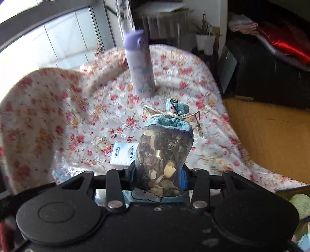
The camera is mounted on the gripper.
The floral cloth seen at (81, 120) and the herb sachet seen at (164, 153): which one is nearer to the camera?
herb sachet
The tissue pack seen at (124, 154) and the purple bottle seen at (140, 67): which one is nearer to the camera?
tissue pack
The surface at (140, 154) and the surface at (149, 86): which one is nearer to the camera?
surface at (140, 154)
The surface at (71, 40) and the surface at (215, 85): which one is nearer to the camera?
surface at (215, 85)
